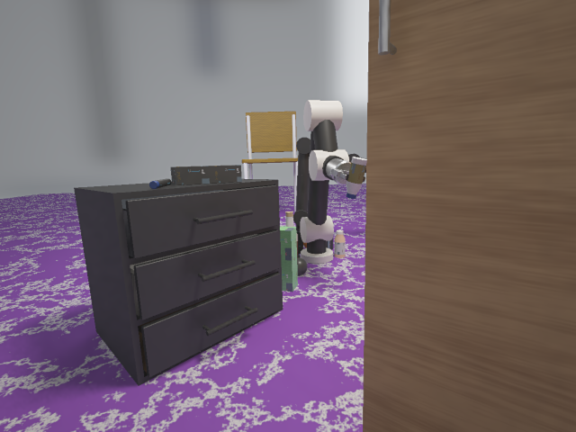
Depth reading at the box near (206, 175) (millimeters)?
702 mm.
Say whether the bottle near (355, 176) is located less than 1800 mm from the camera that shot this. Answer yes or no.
Yes.
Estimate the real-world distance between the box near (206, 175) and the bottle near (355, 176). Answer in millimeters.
419 mm.
